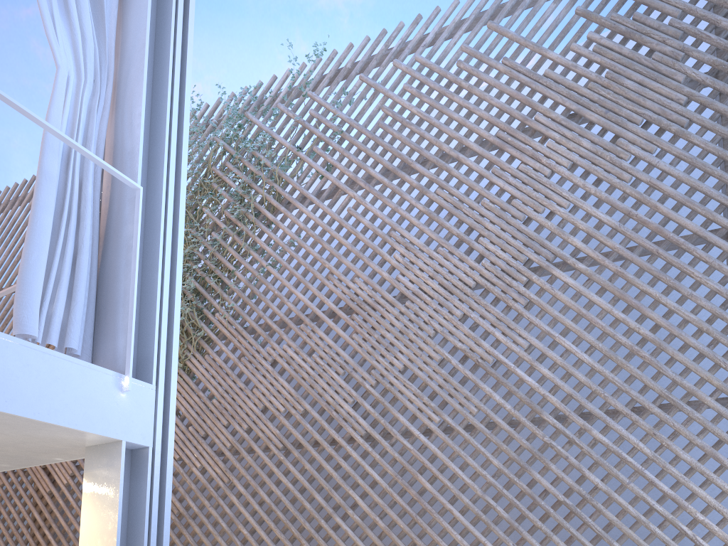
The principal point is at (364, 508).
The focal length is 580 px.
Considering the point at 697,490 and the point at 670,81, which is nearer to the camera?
the point at 697,490

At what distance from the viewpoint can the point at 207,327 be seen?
3.76 meters

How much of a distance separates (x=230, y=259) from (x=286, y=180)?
0.59m

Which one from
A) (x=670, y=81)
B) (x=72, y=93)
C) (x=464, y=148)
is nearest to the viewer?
(x=72, y=93)

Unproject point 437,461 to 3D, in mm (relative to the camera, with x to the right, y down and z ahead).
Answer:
(540, -346, 4296)

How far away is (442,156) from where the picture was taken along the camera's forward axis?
10.8 feet

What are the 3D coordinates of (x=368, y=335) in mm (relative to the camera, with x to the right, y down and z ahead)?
(26, -958, 3238)

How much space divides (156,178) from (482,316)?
181cm

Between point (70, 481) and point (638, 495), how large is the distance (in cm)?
361

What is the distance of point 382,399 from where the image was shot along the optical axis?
10.3ft

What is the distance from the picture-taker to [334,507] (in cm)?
327

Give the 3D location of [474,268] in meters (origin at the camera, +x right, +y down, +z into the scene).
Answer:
(0.57, -1.24, 3.02)

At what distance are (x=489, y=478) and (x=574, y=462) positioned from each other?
1.31 feet

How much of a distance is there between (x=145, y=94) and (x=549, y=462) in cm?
208

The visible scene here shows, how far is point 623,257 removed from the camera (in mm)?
2854

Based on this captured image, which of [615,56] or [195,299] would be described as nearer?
[615,56]

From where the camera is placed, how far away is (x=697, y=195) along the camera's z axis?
358 centimetres

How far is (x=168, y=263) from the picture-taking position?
1.59m

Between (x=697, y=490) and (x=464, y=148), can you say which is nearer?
(x=697, y=490)

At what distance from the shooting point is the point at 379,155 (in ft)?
11.2

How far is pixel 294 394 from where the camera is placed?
3393 millimetres

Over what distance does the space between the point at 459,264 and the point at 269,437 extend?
1438 millimetres

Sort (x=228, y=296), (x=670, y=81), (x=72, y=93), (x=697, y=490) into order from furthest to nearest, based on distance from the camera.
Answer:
(x=228, y=296)
(x=670, y=81)
(x=697, y=490)
(x=72, y=93)
